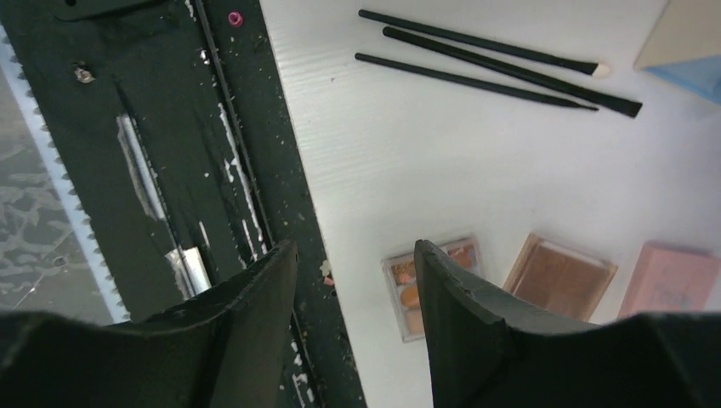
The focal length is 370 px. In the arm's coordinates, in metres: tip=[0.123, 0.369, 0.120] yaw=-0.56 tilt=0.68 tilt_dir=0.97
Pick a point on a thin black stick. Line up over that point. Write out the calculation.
Thin black stick: pixel (627, 106)
Spot straight below the gripper: (352, 197)
Error right in the image ~ 0.184 m
Error up in the image ~ 0.061 m
Image right, in the arm's axes = (cos(yaw), sin(yaw)) = (cos(-0.56), sin(-0.56)) = (0.847, -0.531)
Image up, in the arm's axes = (-sin(yaw), cos(yaw)) = (0.531, 0.847)
Move = error right * image right + error up * image up = 0.184 * (0.847, -0.531) + 0.061 * (0.531, 0.847) = (0.188, -0.046) m
Goal = tip + move = (0.123, 0.369) + (0.188, -0.046) = (0.311, 0.323) m
Distance to move = sqrt(0.188**2 + (-0.046)**2) = 0.194 m
Already lined up (within 0.02 m)? 0.194 >= 0.02, so no
